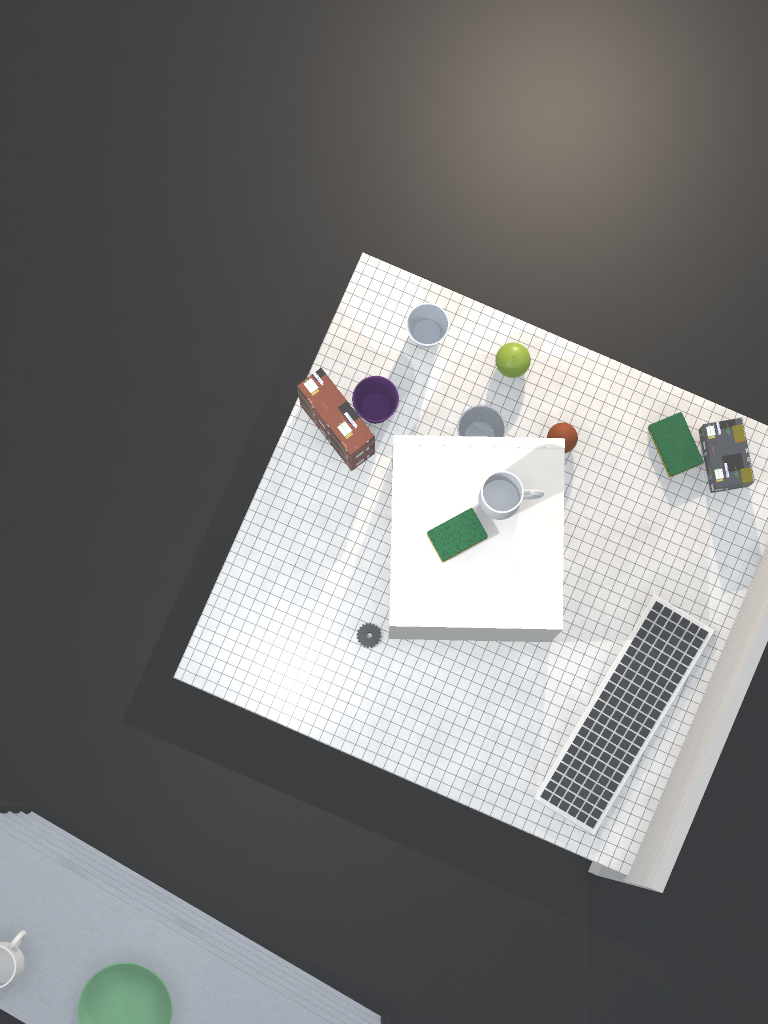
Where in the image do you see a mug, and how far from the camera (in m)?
(504, 495), 4.314 m

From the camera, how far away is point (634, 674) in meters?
4.580

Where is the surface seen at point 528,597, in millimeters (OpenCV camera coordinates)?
(247, 146, 4297)

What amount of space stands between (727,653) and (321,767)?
119.3 cm

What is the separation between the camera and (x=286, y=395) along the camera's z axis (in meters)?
5.473

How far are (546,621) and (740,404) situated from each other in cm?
134.9

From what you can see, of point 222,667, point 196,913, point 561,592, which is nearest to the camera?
point 561,592

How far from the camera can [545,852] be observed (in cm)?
535.6

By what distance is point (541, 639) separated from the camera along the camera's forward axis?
4.537 meters

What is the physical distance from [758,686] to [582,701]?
922 mm

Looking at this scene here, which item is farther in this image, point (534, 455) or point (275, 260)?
point (275, 260)

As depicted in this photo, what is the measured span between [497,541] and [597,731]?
1.557 ft

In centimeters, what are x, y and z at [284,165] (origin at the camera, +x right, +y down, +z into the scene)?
(-21.9, -76.2, 553.4)

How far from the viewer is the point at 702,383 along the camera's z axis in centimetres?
547.9

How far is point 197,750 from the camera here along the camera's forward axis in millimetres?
5380

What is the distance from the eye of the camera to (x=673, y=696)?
4578 millimetres

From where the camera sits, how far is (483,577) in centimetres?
430.1

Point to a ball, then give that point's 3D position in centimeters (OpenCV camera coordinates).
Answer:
(564, 432), at (32.9, -14.5, 459.3)
